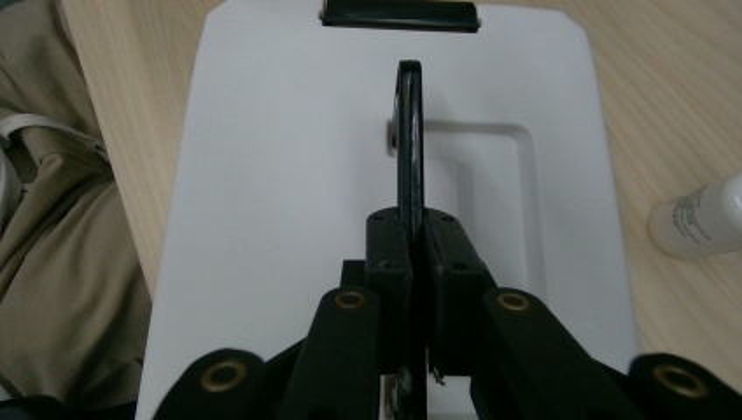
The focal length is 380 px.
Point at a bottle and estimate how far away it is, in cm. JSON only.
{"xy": [693, 223], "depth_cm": 16.9}
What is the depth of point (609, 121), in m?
0.216
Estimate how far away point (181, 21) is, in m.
0.254
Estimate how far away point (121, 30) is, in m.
0.255
